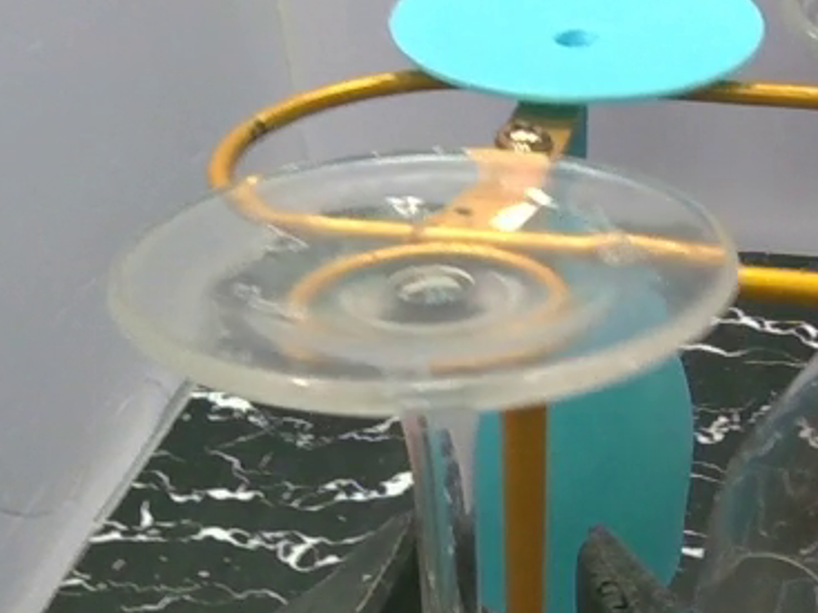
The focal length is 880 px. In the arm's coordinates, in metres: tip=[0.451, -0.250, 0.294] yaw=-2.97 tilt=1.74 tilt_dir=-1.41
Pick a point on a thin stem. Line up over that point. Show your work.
Thin stem: at (437, 438)
Where the gripper would land: (496, 545)
Error right in the picture: about -0.006 m
Error up in the picture: about -0.017 m, after correcting for the viewing angle (in raw pixels, the point is above the landing spot)
Picture right, in the arm's axes = (cos(yaw), sin(yaw)) = (cos(-2.97), sin(-2.97)) = (-0.985, -0.171)
Picture up, in the arm's axes = (-sin(yaw), cos(yaw)) = (0.171, -0.985)
Move = error right * picture right + error up * picture up = -0.006 * (-0.985, -0.171) + (-0.017) * (0.171, -0.985) = (0.003, 0.018) m
New position = tip + move = (0.451, -0.250) + (0.003, 0.018) = (0.454, -0.232) m
Distance to move = sqrt(0.003^2 + 0.018^2) = 0.018 m
Already lined up (within 0.02 m)? 0.018 < 0.02, so yes
